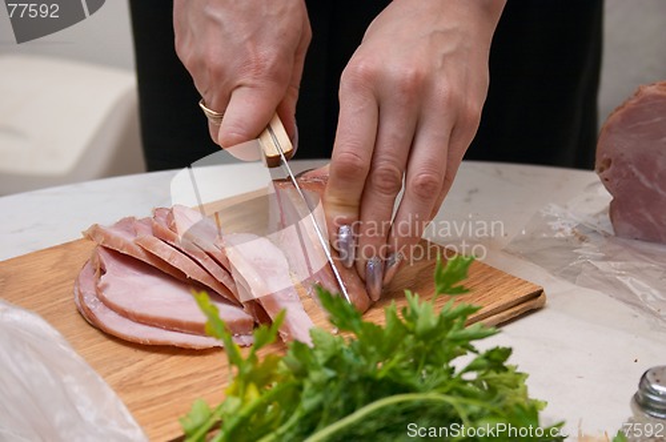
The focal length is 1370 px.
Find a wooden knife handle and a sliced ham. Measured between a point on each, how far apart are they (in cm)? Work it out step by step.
Wooden knife handle: at (271, 141), depth ~ 70.6 cm
Sliced ham: at (129, 325), depth ~ 65.7 cm
Gap in the image plane ~ 11.2 cm
Depth gap = 70.6 - 65.7 = 4.9 cm
Distance = sqrt(gap in the image plane**2 + depth gap**2) = sqrt(11.2**2 + 4.9**2) = 12.2 cm
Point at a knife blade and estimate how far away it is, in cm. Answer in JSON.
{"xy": [280, 163], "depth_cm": 70.4}
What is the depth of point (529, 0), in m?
0.897
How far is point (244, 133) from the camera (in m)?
0.703
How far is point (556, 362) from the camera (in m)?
0.649
